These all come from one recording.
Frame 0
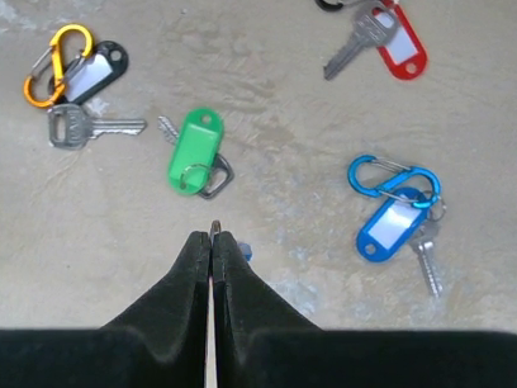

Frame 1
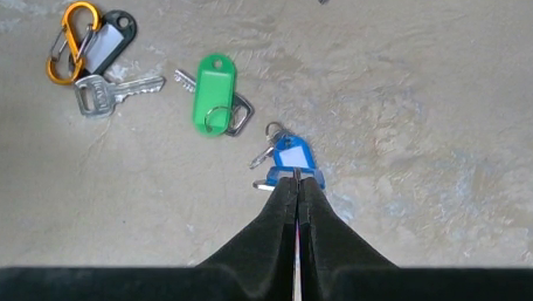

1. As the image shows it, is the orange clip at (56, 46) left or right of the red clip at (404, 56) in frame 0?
Left
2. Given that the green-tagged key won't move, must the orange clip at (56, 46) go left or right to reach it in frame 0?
Right
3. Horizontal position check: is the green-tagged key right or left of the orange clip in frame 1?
Right
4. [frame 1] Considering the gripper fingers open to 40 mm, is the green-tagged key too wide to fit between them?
No
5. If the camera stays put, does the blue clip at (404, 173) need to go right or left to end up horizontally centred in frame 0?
Left
